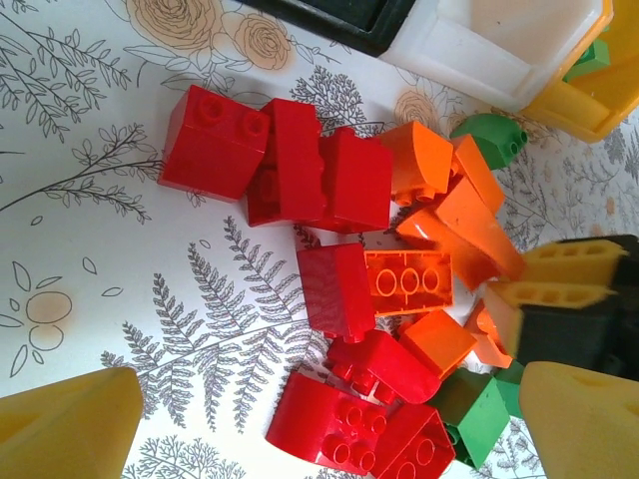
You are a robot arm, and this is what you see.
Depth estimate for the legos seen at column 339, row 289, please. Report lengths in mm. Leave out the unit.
163
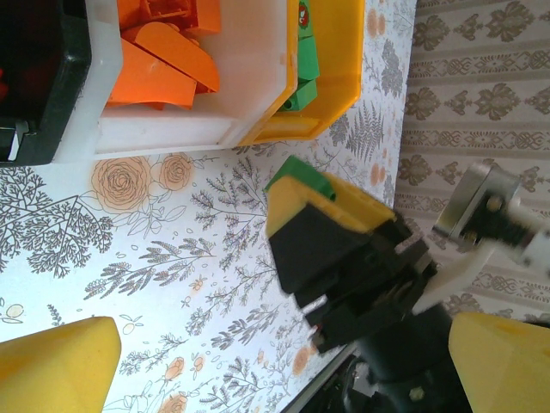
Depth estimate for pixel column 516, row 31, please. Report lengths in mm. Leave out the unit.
605
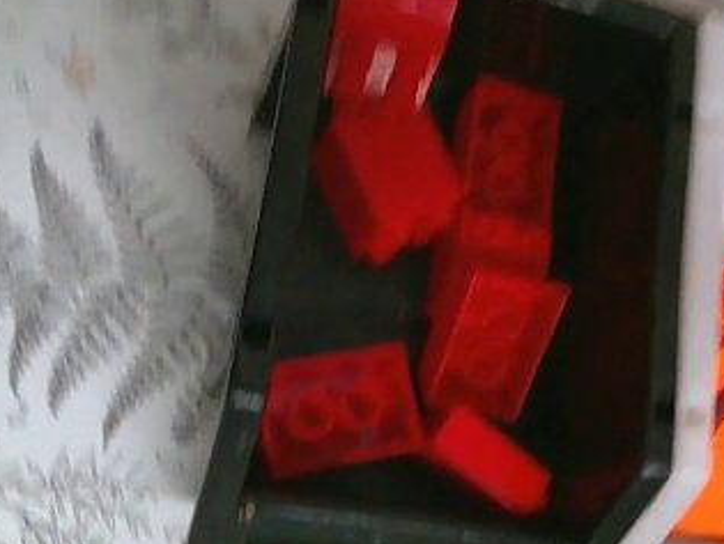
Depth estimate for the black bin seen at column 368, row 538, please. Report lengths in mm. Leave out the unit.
246
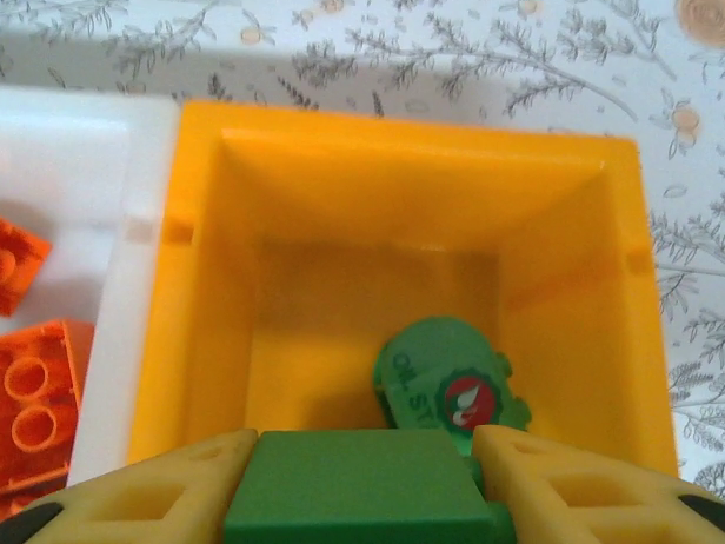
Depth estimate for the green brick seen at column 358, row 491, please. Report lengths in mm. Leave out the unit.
68
